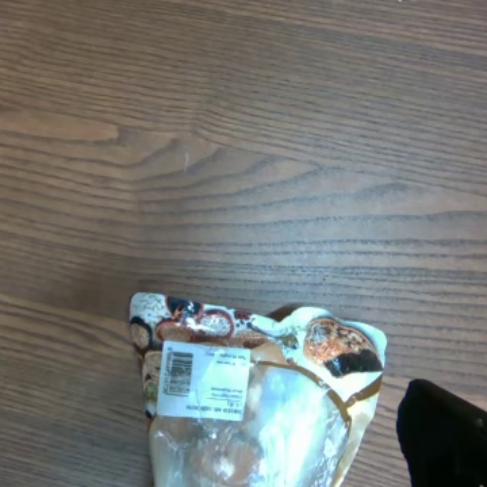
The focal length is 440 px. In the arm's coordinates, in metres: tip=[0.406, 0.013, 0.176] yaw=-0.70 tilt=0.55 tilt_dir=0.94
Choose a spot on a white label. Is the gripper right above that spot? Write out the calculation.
White label: at (203, 371)
Spot straight below the gripper: (192, 329)
Offset right in the image ≈ 0.007 m
Offset up in the image ≈ -0.022 m
Image right, in the arm's axes = (cos(yaw), sin(yaw)) = (cos(-0.70), sin(-0.70)) = (0.765, -0.644)
Image up, in the arm's axes = (-sin(yaw), cos(yaw)) = (0.644, 0.765)
Move = offset right × image right + offset up × image up = 0.007 × (0.765, -0.644) + (-0.022) × (0.644, 0.765) = (-0.009, -0.021) m
New position = tip + move = (0.406, 0.013) + (-0.009, -0.021) = (0.397, -0.008) m
Length of the move = √((-0.009)² + (-0.021)²) = 0.023 m
Lined up (within 0.02 m)? 0.023 ≥ 0.02, so no
